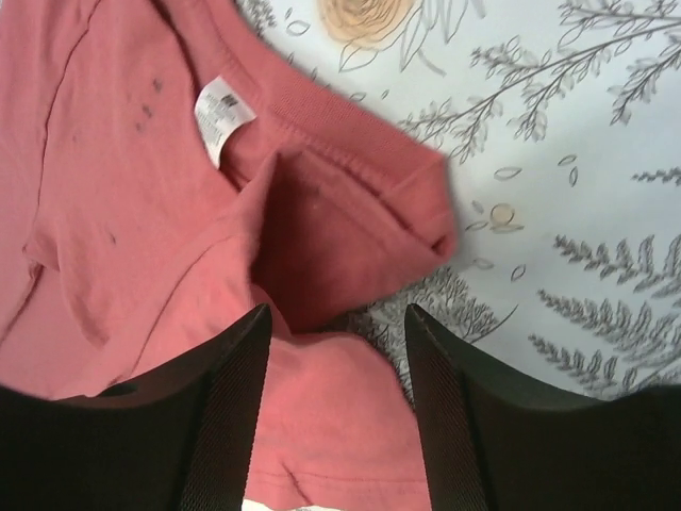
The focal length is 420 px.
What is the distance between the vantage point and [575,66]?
0.12 m

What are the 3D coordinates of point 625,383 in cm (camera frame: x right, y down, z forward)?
(9.6, 4.2, 13.9)

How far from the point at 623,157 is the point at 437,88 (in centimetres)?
6.1

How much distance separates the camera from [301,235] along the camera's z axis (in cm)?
17.8

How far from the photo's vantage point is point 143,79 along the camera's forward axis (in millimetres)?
197

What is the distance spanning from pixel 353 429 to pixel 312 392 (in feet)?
0.09

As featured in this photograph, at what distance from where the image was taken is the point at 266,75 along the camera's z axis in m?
0.17

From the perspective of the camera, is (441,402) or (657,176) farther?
(657,176)

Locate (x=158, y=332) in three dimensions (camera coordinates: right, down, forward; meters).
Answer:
(-0.101, 0.040, 0.229)

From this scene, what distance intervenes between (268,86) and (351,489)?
0.20 meters

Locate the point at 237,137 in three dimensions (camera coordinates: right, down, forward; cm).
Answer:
(-4.5, -5.4, 18.3)

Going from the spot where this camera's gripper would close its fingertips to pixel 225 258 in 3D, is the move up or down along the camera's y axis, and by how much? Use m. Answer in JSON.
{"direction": "up", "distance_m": 0.020}

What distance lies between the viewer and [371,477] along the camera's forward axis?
0.21 metres

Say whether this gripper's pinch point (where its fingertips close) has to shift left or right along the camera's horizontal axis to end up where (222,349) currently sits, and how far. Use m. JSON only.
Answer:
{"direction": "left", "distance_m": 0.027}

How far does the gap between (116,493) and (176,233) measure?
0.18 metres

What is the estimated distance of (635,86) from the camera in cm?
11.5

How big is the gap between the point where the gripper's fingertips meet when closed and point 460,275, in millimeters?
49

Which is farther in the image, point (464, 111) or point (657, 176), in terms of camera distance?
point (464, 111)

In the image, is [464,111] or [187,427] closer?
[187,427]

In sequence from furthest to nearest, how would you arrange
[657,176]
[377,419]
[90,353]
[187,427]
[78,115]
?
[90,353]
[78,115]
[377,419]
[657,176]
[187,427]

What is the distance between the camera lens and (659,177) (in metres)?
0.12

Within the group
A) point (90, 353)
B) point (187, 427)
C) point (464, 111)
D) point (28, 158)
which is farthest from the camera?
point (90, 353)

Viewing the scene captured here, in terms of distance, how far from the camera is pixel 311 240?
178 mm

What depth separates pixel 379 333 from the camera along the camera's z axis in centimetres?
18.3

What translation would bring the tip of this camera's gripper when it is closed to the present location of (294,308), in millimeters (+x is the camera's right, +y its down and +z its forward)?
(-20, 3, 41)

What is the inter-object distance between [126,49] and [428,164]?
15.7cm

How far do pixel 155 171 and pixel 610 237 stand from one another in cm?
20.2
